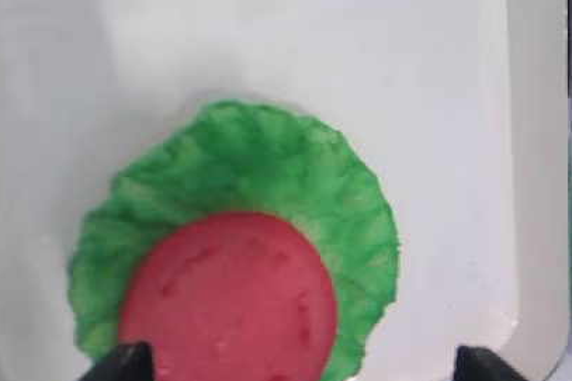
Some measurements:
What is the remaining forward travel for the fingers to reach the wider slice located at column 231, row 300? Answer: 95 mm
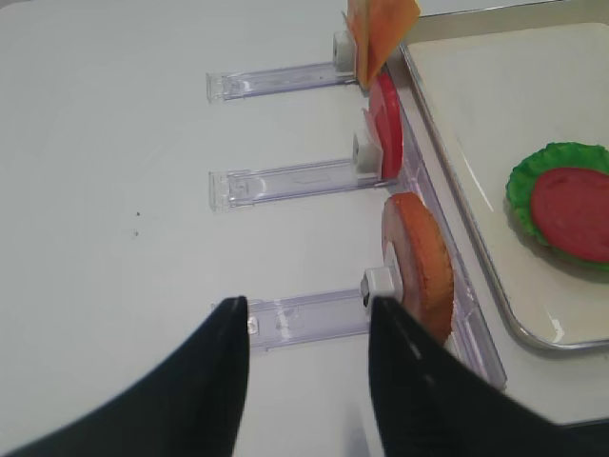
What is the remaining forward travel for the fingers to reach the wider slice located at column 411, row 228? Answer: 131 mm
